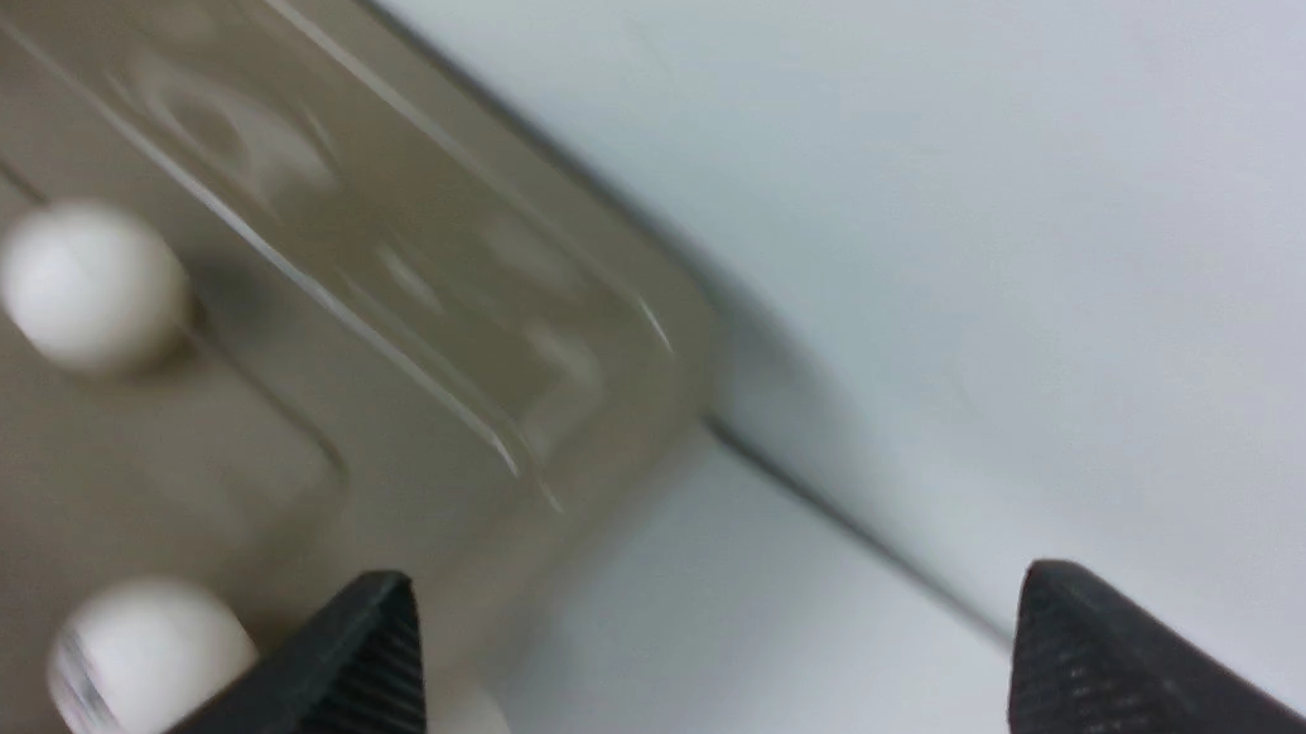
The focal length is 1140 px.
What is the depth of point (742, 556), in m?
0.32
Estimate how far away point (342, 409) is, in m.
0.31
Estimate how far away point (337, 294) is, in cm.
32.1
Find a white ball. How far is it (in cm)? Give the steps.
Pixel: (95, 293)
Edge pixels: (31, 214), (155, 358)
Apparent span = sqrt((155 - 31)**2 + (358 - 214)**2) = 190 px
Actual span ~ 5.4 cm
Distance = focal length * actual span / apparent span = 1140 * 5.4 / 190 = 32.4 cm
